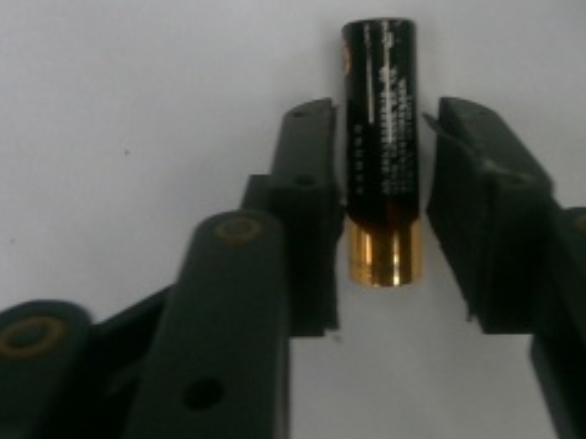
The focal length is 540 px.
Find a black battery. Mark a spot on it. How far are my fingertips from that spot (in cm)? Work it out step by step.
Where the fingertips would meet: at (388, 188), depth ≈ 11.2 cm
Black battery: at (385, 138), depth ≈ 8.7 cm
Ahead = object depth - fingertip depth = 8.7 - 11.2 = -2.5 cm
Right of the fingertips ≈ -0.2 cm
Down from the fingertips ≈ -0.9 cm
Distance = √(ahead² + right² + down²) = √((-2.5)² + (-0.2)² + (-0.9)²) = 2.7 cm
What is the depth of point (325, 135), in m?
0.086
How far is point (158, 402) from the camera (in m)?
0.048
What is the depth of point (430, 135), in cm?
9.7
